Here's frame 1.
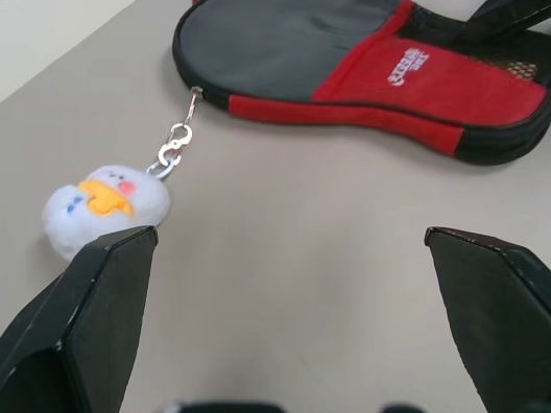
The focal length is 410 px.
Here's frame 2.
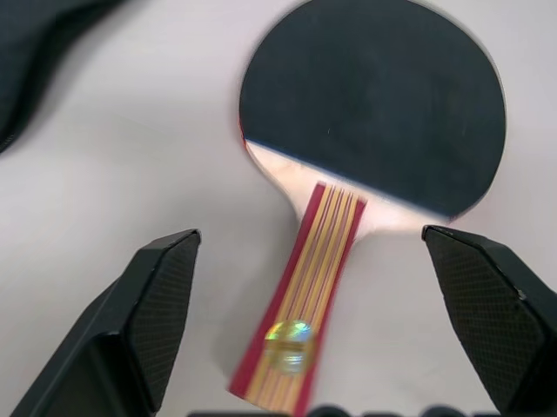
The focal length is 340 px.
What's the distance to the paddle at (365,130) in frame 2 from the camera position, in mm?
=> Around 198 mm
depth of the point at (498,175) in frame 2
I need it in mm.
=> Around 196 mm
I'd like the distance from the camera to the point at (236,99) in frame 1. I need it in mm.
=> Around 278 mm
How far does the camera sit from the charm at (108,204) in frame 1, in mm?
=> Around 207 mm
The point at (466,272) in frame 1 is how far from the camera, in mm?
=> Around 87 mm
